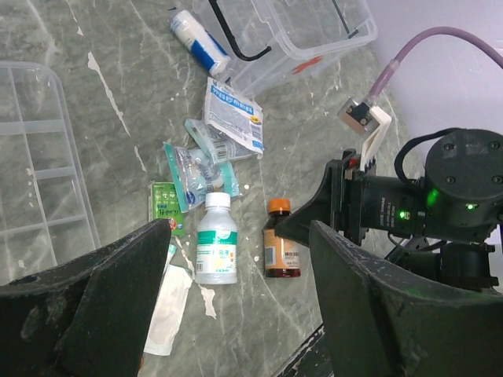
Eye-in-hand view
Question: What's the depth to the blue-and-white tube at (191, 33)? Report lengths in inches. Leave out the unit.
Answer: 15.1

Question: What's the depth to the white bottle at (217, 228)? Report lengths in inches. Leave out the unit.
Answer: 12.9

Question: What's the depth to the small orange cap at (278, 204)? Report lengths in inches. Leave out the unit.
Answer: 16.1

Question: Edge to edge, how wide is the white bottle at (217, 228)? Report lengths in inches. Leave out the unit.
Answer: 1.7

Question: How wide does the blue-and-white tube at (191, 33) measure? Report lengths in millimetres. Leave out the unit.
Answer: 30

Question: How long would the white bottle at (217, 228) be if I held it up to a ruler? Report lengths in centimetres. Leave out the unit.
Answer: 9.8

